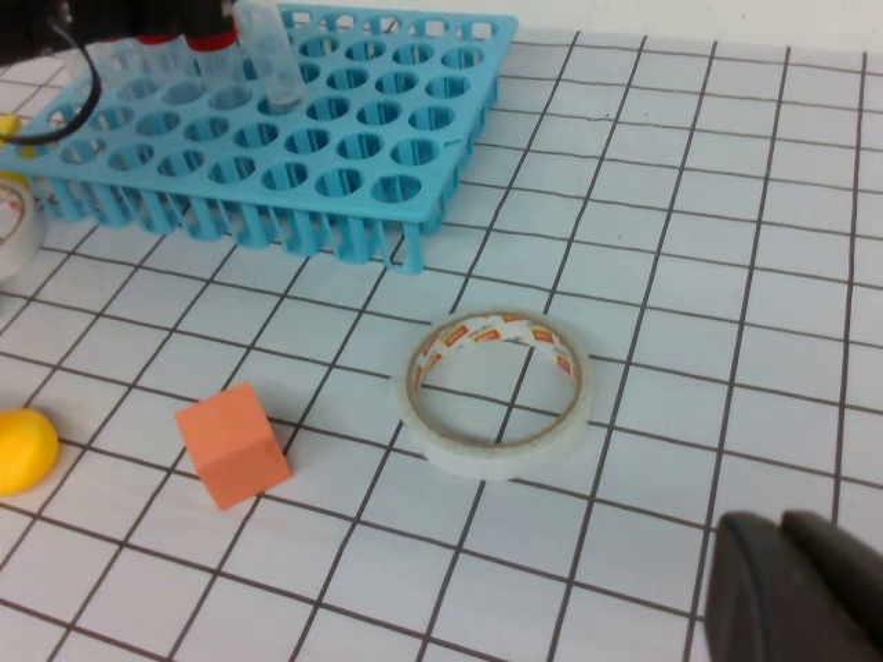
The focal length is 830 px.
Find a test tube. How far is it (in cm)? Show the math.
Pixel: (265, 42)
Endpoints: (251, 59), (290, 44)
Apparent size = √((290 - 251)² + (59 - 44)²) = 42 px
Real size ≈ 2.5 cm
Distance = focal length · real size / apparent size = 830 · 2.5 / 42 = 49.4 cm
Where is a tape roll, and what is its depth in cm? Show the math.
Pixel: (471, 458)
Endpoints: (400, 407), (592, 382)
Apparent size = √((592 - 400)² + (407 - 382)²) = 194 px
Real size ≈ 9.1 cm
Distance = focal length · real size / apparent size = 830 · 9.1 / 194 = 38.9 cm
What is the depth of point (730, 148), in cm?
52.3
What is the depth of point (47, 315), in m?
0.48
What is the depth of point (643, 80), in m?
0.58
